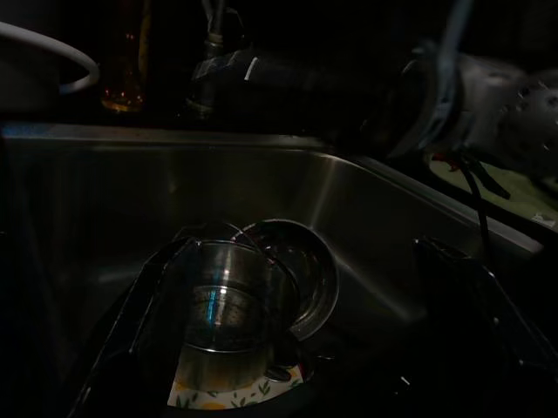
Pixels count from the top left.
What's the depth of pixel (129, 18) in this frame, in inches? Roughly 15.4 in from the viewpoint.
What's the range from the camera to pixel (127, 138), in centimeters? Around 43.5 cm.
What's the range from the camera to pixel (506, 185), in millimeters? Close to 584 mm.
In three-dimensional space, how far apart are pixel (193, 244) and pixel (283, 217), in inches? Best guess: 20.9 in.
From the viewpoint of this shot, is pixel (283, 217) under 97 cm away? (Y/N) Y
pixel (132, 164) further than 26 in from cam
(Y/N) N
